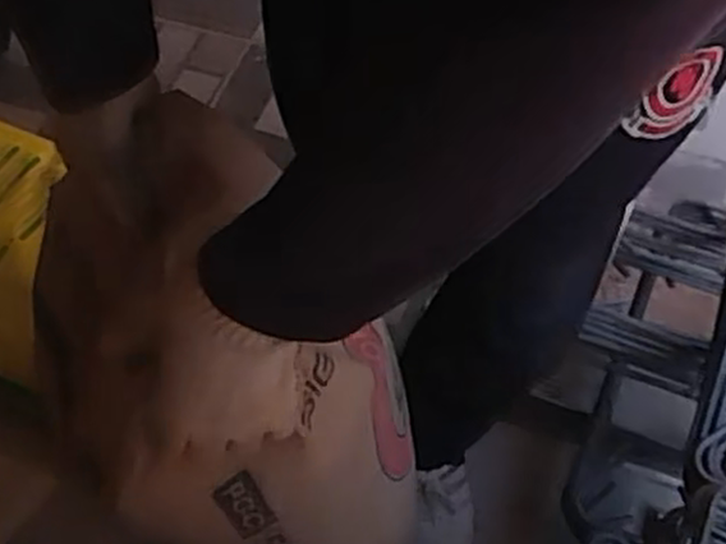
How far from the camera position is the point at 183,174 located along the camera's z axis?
63.3 cm

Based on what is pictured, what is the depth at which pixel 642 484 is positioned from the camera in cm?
106.3

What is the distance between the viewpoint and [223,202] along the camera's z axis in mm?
627

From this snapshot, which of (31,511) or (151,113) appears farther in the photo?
(31,511)

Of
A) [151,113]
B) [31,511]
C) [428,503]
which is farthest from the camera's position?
[428,503]

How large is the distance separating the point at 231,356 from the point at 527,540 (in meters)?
0.665

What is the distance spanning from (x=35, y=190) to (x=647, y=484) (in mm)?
895

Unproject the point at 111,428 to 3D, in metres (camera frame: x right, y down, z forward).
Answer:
(-0.167, 0.104, 0.553)

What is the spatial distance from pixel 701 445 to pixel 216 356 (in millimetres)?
473

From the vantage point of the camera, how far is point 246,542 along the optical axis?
23.84 inches

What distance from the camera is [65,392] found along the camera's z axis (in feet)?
2.098

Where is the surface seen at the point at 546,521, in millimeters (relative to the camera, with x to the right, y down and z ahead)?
(215, 299, 1032)

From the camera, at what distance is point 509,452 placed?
1.042m

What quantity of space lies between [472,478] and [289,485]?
1.554 ft

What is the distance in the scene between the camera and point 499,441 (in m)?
1.044

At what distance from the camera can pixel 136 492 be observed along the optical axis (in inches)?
20.77

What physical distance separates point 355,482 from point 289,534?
66mm

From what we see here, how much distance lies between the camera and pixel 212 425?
468mm

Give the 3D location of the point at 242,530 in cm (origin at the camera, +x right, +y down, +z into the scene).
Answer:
(-8.7, 18.5, 59.8)

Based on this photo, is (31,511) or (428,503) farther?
(428,503)

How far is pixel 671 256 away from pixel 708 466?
36.4cm

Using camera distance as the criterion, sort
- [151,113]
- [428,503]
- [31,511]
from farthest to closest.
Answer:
1. [428,503]
2. [31,511]
3. [151,113]
